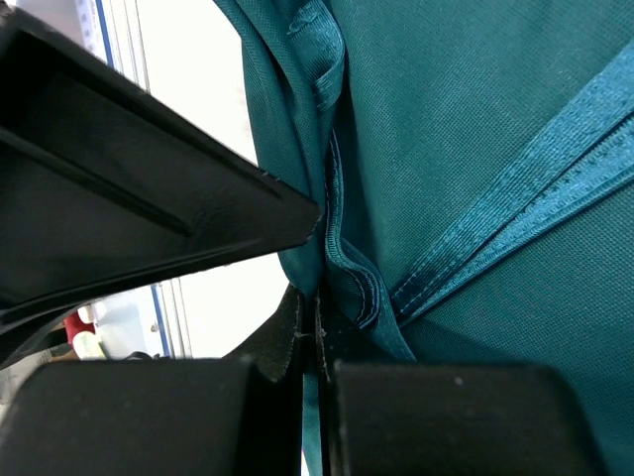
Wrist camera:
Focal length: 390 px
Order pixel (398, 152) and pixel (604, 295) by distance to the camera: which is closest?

pixel (604, 295)

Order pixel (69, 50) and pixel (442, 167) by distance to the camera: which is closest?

pixel (69, 50)

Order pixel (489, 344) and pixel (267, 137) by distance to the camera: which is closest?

pixel (489, 344)

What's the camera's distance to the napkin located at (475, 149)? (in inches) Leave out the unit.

3.7

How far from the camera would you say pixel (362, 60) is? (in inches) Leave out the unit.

4.4

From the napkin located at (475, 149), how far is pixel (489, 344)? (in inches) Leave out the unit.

2.0

